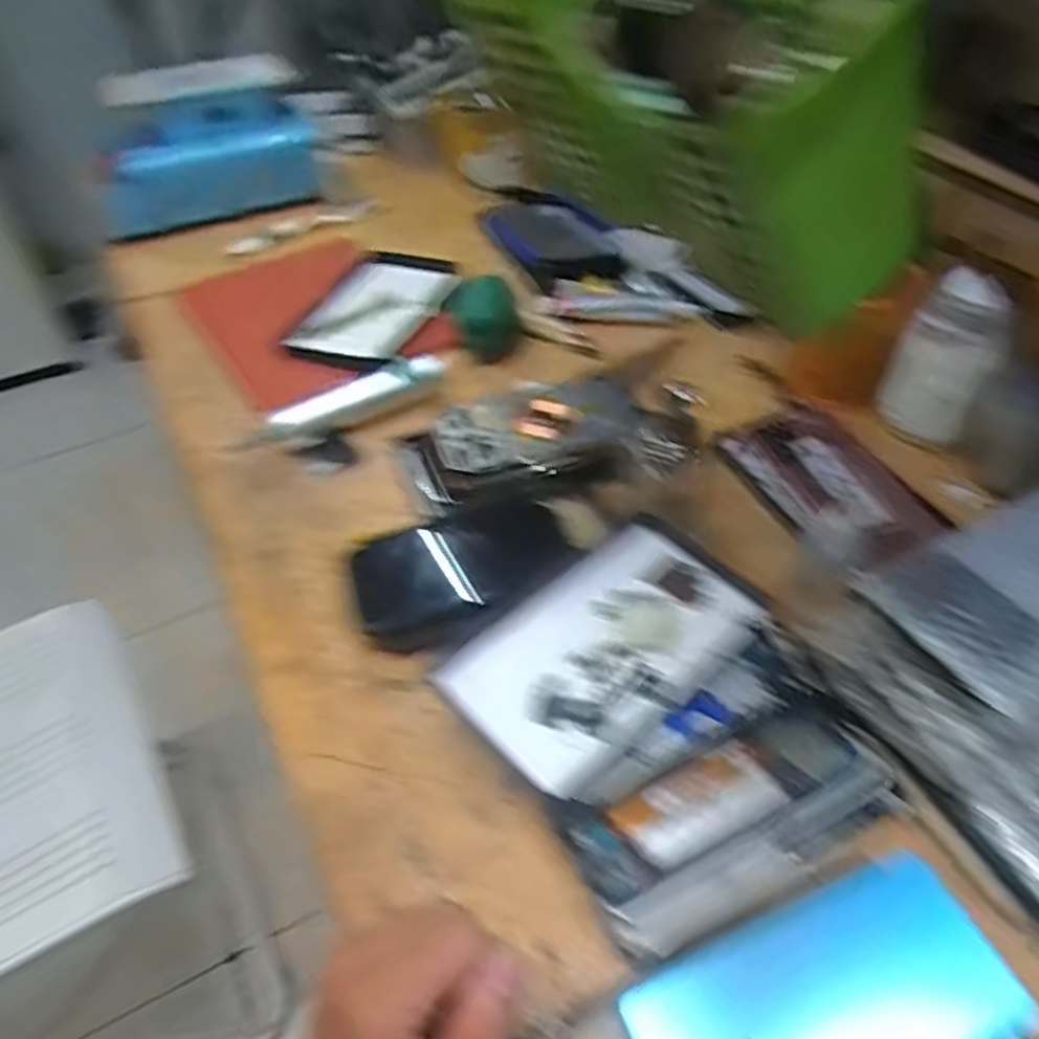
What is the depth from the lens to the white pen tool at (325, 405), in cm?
66.2
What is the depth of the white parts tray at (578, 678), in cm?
46.6
